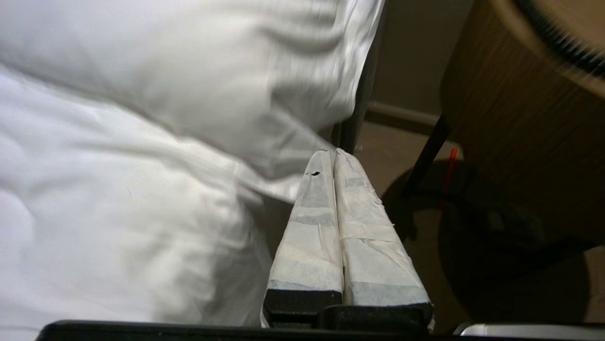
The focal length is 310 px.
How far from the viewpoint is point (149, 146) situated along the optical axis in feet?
0.78

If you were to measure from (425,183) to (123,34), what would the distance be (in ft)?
2.55

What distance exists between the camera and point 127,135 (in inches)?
9.39

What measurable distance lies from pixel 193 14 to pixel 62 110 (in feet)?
0.44

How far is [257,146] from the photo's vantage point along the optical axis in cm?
25.4

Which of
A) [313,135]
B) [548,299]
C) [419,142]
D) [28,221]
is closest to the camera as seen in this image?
[28,221]

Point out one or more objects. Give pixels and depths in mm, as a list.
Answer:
- white bedding (142,141): 238 mm

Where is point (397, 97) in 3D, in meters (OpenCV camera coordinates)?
(0.271, -0.230, 0.896)

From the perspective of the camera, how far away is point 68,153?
0.751 feet

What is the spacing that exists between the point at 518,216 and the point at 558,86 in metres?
0.65

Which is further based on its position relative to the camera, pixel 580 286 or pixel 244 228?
pixel 580 286

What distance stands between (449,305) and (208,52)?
0.74 meters

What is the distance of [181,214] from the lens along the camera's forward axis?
22.3 cm

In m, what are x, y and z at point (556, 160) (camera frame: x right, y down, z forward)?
(0.248, -0.016, 0.301)

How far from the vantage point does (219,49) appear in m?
0.23

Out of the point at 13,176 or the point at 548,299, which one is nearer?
the point at 13,176

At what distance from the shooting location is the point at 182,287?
207 millimetres

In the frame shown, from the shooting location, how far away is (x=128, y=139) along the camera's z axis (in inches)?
9.34
